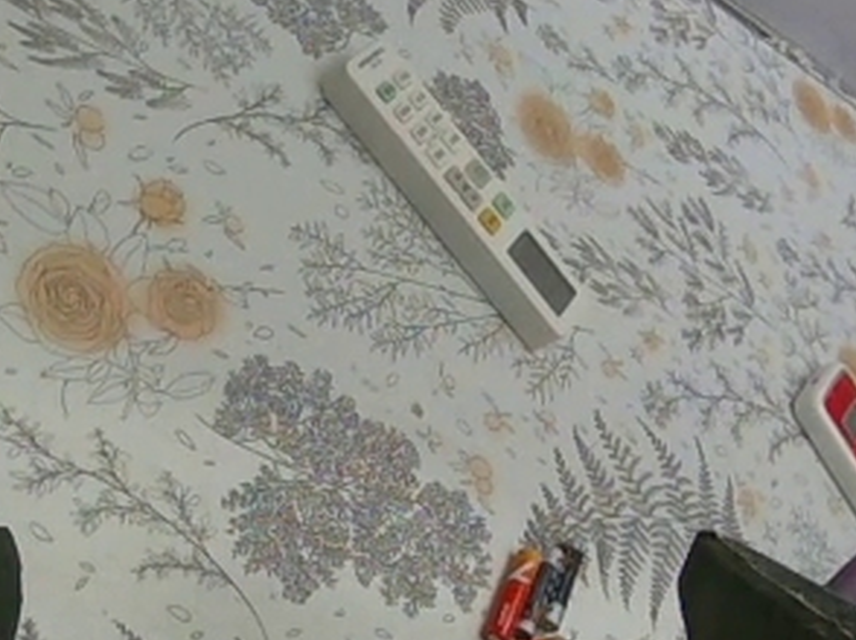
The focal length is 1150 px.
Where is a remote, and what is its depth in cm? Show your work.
Location: (374, 91)
Edge pixels: (351, 58), (567, 328)
Apparent size = sqrt((567 - 351)**2 + (328 - 58)**2) = 346 px
Real size ~ 14.7 cm
Depth = focal length * real size / apparent size = 1150 * 14.7 / 346 = 48.9 cm
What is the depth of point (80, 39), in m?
0.414
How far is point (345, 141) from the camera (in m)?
0.479
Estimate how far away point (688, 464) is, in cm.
55.2
